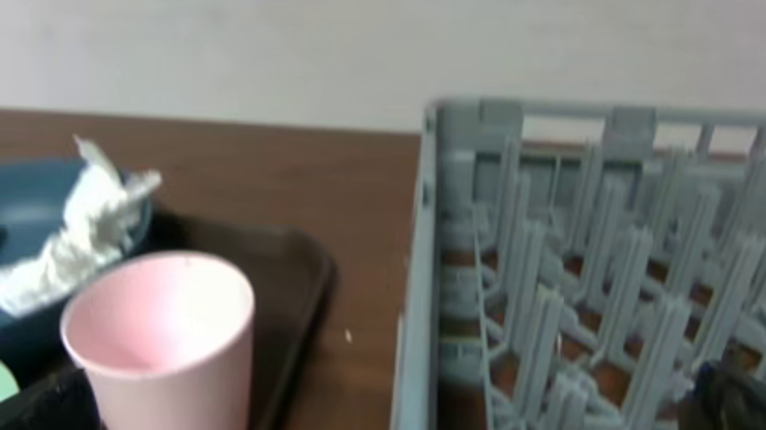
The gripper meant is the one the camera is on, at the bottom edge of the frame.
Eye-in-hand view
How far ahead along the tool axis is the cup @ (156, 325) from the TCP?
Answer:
16 cm
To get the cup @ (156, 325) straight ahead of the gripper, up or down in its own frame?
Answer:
down
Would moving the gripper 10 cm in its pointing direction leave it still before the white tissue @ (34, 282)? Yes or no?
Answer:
yes
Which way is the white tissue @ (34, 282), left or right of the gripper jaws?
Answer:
left
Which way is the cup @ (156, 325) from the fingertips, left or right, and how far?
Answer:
left: 11 cm
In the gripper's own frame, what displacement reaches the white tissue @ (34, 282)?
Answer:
left: 21 cm, then down: 12 cm, then forward: 23 cm
